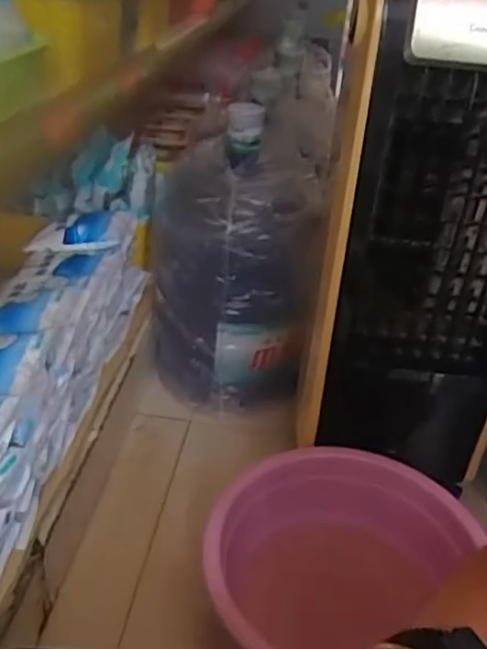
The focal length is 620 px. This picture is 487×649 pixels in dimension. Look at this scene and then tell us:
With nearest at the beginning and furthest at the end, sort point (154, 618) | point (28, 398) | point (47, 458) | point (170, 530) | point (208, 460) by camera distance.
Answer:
1. point (28, 398)
2. point (47, 458)
3. point (154, 618)
4. point (170, 530)
5. point (208, 460)

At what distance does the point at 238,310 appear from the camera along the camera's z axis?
39.03 inches

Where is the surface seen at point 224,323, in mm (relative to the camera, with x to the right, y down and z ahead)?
(-31, -2, 1002)

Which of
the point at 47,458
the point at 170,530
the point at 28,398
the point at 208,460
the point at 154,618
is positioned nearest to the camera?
the point at 28,398

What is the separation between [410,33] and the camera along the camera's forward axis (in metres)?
0.600

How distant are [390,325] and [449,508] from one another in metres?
0.256

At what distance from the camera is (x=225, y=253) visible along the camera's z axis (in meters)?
0.924

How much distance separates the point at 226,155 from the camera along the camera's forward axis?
3.136ft

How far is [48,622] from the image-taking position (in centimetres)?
75.2

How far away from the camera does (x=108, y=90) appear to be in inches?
41.52

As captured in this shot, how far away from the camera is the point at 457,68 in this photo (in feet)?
2.055

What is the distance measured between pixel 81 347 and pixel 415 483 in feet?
1.574

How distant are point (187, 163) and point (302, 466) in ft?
1.769

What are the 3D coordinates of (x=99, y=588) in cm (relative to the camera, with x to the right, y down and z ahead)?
(-19.1, 35.2, 81.3)

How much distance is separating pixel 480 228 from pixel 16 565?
0.632m

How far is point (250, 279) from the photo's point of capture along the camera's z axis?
3.139 feet

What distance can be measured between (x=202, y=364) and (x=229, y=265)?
19.1 centimetres

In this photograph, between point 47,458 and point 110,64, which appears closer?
point 47,458

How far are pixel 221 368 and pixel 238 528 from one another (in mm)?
321

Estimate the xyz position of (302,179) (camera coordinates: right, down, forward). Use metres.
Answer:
(0.095, -0.234, 0.996)

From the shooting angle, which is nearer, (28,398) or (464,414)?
(28,398)

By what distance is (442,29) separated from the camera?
2.053 feet

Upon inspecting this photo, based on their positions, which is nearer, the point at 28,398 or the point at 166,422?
the point at 28,398
